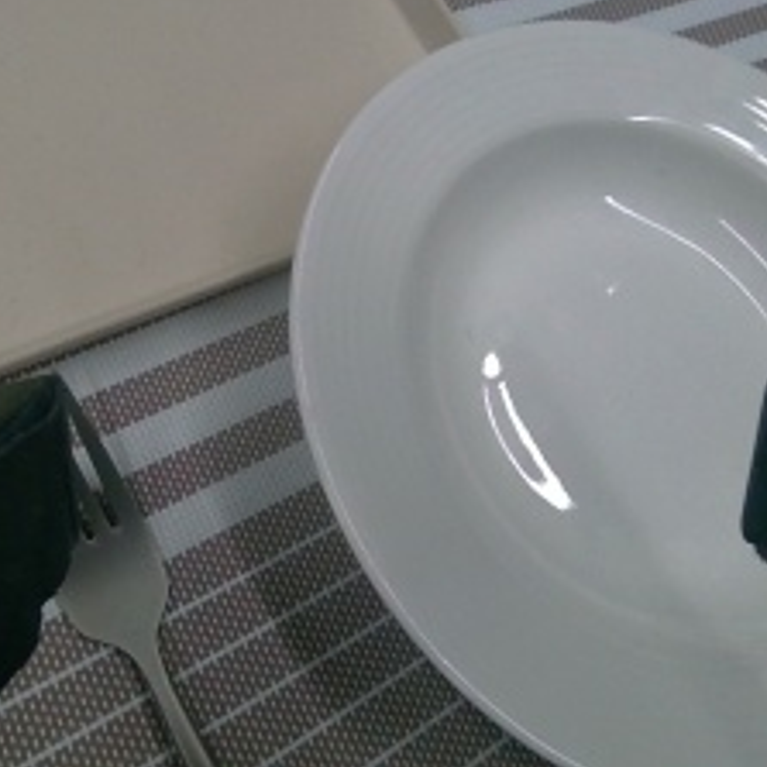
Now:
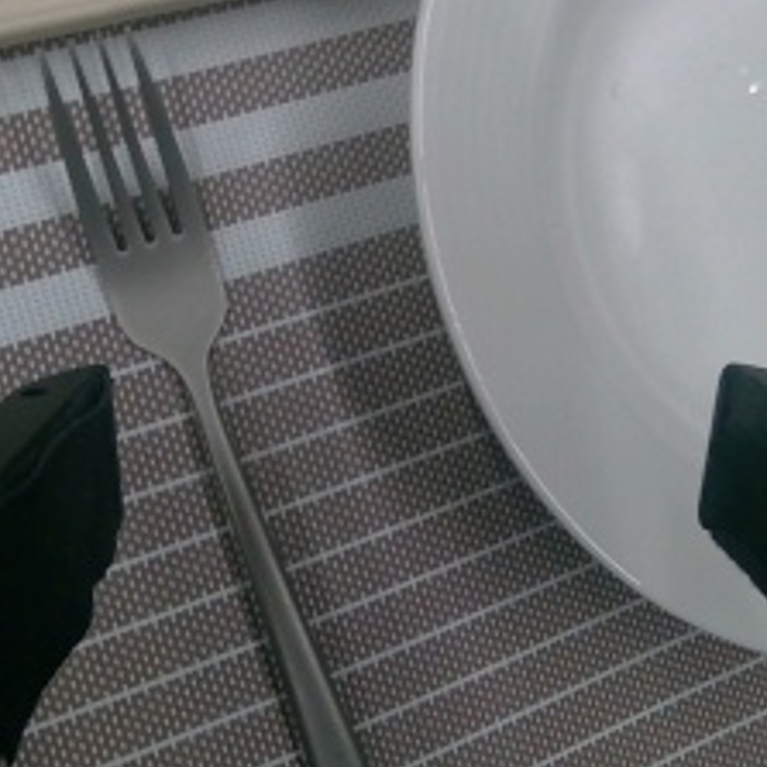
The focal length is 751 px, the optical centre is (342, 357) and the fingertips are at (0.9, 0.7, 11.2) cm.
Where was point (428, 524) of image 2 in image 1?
[390, 762]
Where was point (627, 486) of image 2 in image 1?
[561, 679]
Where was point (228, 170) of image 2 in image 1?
[154, 461]
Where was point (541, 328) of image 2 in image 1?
[448, 548]
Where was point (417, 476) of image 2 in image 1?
[374, 712]
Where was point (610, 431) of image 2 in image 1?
[532, 630]
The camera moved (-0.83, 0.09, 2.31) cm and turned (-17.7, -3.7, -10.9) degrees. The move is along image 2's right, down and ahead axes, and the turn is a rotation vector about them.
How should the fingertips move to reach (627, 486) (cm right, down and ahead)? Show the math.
In image 1: (561, 679)
Lens distortion: small
Corrected for the turn = (561, 679) rotated by (17.7, 3.7, 10.9) degrees = (554, 470)
Disparity in x = 554 - 627 = -73 px
Pixels from centre = 554 - 342 = 212 px
Depth = (focal length × move right - pixels from centre × move ahead) / disparity = (751 × (-0.83) - 212 × 2.31) / (-73) = (-623.33 - 489.72) / (-73) = -1113.05 / (-73) = 15.2 cm
Right of the camera = (x - centre x) × depth / focal length = (627 - 342) × 15.2 / 751 = 5.8 cm
Down from the camera = (y - centre y) × depth / focal length = (486 - 357) × 15.2 / 751 = 2.6 cm
From the fingertips = (right, down, depth) - fingertips = (5.8, 2.6, 15.2) - (0.9, 0.7, 11.2) = (4.9, 1.9, 4.0) cm
Between the fingers? no
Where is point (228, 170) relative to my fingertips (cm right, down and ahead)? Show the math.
In image 1: (154, 461)
Lens distortion: small
Corrected for the turn = (154, 461) rotated by (17.7, 3.7, 10.9) degrees = (209, 196)
Disparity in y = 196 - 170 = 26 px
Pixels from centre = 196 - 357 = -161 px
Depth = (focal length × move down - pixels from centre × move ahead) / disparity = (751 × 0.09 - (-161) × 2.31) / 26 = (67.59 - (-371.91)) / 26 = 439.5 / 26 = 16.9 cm
Right of the camera = (x - centre x) × depth / focal length = (228 - 342) × 16.9 / 751 = -2.6 cm
Down from the camera = (y - centre y) × depth / focal length = (170 - 357) × 16.9 / 751 = -4.2 cm
From the fingertips = (right, down, depth) - fingertips = (-2.6, -4.2, 16.9) - (0.9, 0.7, 11.2) = (-3.5, -4.9, 5.7) cm
Between the fingers? no
